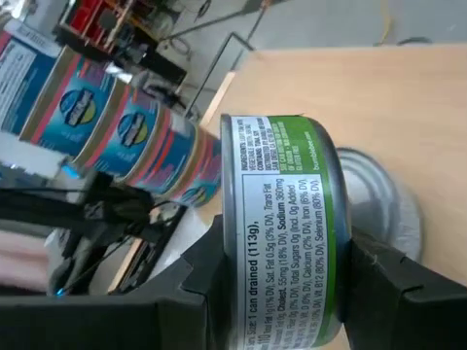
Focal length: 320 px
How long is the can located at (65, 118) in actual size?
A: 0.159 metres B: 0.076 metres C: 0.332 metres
B
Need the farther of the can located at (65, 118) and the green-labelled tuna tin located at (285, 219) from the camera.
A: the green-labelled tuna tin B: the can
B
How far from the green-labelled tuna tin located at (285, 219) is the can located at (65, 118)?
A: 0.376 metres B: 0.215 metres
B
